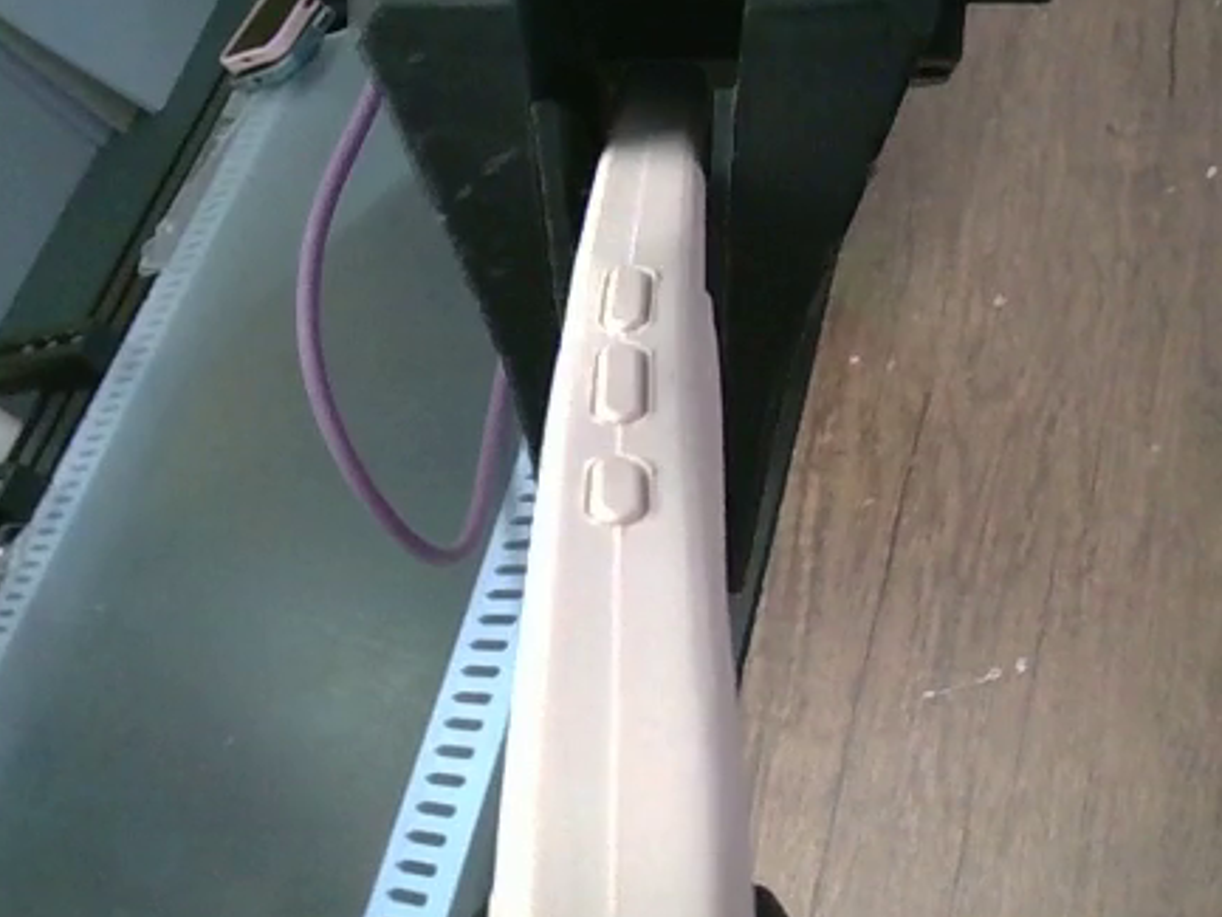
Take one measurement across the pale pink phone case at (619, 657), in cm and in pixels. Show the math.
Physical span ≈ 1.3 cm
Endpoints: (519, 660), (733, 655)
Span in the image = √((733 − 519)² + (660 − 655)²) = 214 px
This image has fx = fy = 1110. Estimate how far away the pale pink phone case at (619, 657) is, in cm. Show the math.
Distance = focal length × physical span ÷ span in the image = 1110 × 1.3 ÷ 214 = 6.7 cm
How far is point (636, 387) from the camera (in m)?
0.081
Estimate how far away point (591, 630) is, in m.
0.068
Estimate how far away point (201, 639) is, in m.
0.534
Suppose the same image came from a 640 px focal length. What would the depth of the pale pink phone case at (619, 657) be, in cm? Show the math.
Distance = focal length × physical span ÷ span in the image = 640 × 1.3 ÷ 214 = 3.9 cm
